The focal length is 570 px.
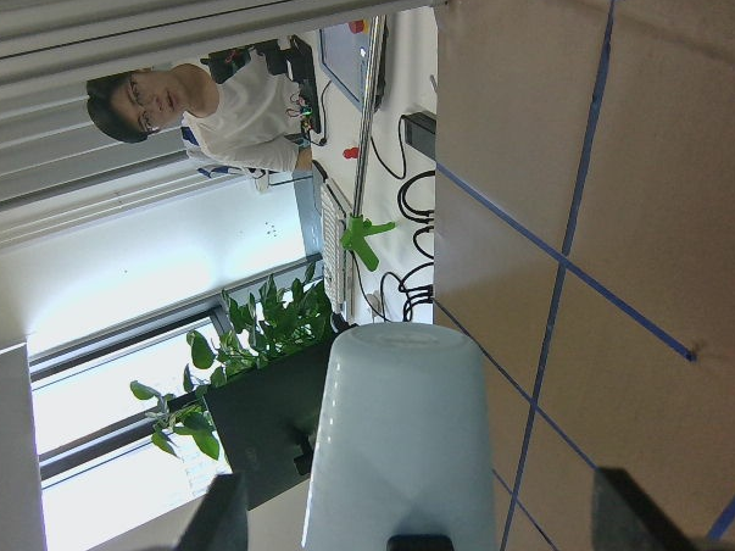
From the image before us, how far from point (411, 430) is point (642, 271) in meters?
0.366

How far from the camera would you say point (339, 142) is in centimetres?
121.9

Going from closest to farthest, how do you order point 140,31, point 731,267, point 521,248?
1. point 731,267
2. point 140,31
3. point 521,248

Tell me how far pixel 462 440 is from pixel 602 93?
0.364 m

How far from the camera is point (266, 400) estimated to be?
1.081 m

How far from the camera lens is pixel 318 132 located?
4.275 ft

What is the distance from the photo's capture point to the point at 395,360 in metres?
0.216

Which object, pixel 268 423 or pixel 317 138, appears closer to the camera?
pixel 268 423

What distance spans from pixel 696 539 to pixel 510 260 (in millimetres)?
333

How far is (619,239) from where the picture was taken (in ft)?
1.645

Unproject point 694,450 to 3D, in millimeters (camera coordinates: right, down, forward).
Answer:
(297, 159, 509)

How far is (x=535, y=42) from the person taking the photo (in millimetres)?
510

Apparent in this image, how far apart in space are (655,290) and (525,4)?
0.278 metres

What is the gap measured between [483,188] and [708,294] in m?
0.288

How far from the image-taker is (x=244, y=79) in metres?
1.533

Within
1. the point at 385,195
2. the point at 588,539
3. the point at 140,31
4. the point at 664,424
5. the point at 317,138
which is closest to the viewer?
the point at 140,31

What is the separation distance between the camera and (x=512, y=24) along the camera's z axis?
52.8 cm

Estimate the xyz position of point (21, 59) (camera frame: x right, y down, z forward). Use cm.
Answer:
(-27.0, -16.9, 44.3)

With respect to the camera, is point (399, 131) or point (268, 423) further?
point (268, 423)

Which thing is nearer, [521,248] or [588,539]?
[521,248]

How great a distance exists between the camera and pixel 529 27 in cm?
51.0

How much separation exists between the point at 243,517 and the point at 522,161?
513 mm

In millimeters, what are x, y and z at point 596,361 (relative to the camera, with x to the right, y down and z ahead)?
(240, 90, 591)
